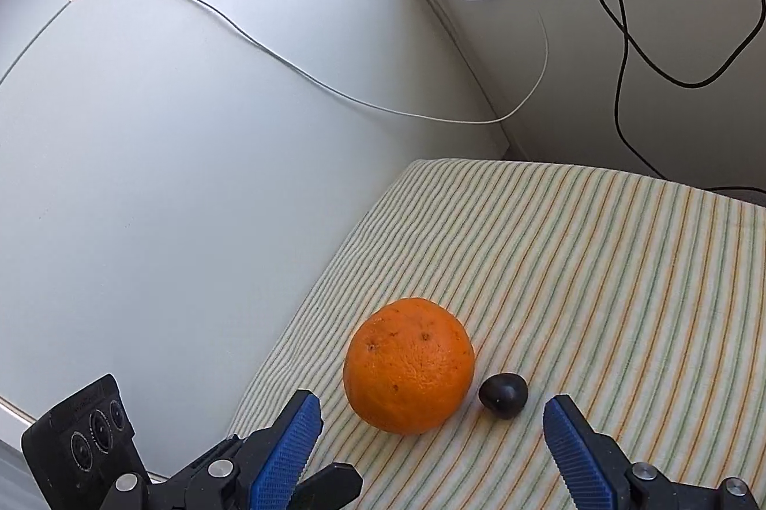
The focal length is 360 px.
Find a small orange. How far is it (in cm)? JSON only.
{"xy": [408, 368], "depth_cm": 16.4}
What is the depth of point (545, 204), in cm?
23.3
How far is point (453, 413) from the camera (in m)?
0.19
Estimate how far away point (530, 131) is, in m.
0.44
